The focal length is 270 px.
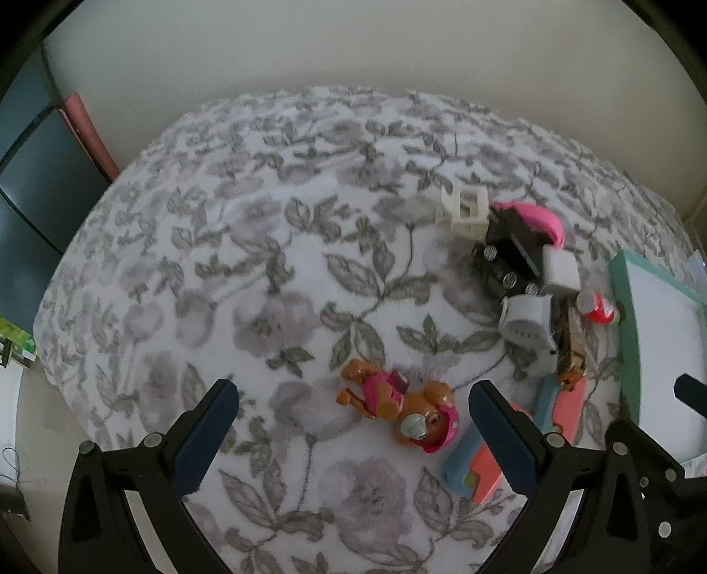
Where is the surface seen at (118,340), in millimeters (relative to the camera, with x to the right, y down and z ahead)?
(-264, 55, 217)

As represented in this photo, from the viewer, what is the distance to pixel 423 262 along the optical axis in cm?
23.1

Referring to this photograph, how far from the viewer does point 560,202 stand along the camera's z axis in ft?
0.846

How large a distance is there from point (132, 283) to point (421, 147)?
402 mm

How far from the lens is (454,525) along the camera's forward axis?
0.126 meters

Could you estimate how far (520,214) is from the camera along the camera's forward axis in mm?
195

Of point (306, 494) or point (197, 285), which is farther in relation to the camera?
point (197, 285)

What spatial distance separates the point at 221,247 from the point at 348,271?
0.139 metres

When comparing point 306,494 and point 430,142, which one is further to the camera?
point 430,142

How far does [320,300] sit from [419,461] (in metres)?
0.145

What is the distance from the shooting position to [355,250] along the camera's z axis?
0.793 ft

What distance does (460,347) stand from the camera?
0.631ft

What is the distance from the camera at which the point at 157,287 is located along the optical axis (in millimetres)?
245

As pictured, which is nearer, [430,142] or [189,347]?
[189,347]

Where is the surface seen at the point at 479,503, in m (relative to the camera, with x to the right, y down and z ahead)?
(0.081, 0.136, 0.119)

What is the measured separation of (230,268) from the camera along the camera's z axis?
24.5 cm

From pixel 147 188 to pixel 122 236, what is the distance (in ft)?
0.350

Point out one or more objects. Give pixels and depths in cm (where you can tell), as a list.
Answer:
- floral bedspread (264, 266): 24.2 cm
- pink outfit (380, 393): 14.8 cm
- tray (655, 337)
